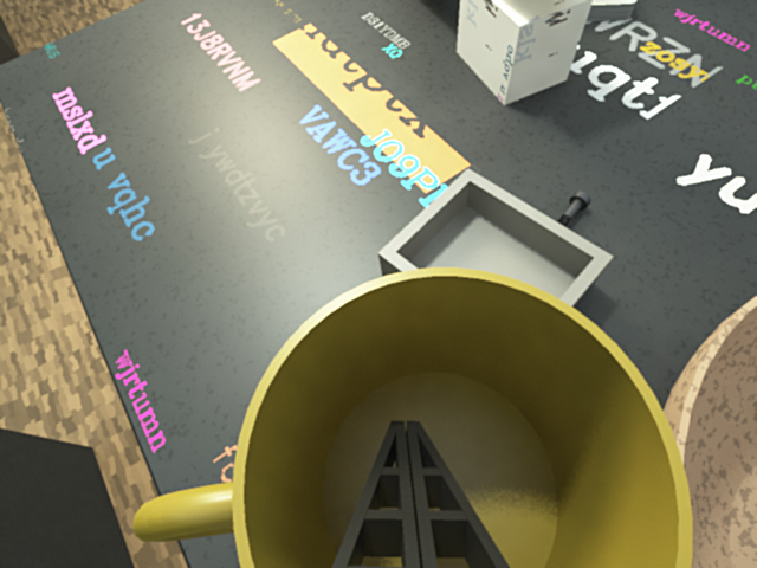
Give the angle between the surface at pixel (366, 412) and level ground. about 0 degrees
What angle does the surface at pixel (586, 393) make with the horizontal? about 90 degrees
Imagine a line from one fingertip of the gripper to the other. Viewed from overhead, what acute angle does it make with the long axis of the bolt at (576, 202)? about 50 degrees
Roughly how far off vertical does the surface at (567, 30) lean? about 0 degrees
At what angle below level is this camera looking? about 62 degrees
